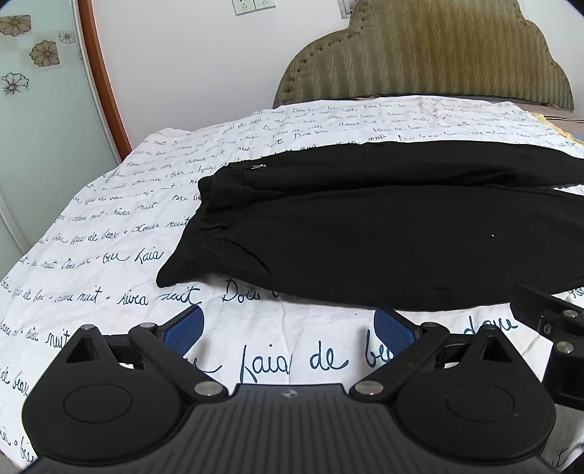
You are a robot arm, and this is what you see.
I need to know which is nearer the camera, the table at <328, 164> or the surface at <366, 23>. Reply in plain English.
I'd need a view that shows the table, and this one doesn't.
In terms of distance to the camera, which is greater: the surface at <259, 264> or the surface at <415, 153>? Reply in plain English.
From the camera's viewpoint, the farther of the surface at <259, 264> and the surface at <415, 153> is the surface at <415, 153>.
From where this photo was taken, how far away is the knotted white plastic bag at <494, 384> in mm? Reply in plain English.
The camera can't see the knotted white plastic bag from here.
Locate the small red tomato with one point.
There isn't a small red tomato in this view.
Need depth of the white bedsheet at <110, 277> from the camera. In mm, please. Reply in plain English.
From the viewpoint of this photo, the white bedsheet at <110, 277> is 262 mm away.
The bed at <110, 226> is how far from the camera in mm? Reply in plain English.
Relative to the camera, the bed at <110, 226> sits at a depth of 366 mm.
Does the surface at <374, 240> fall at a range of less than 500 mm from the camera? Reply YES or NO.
YES
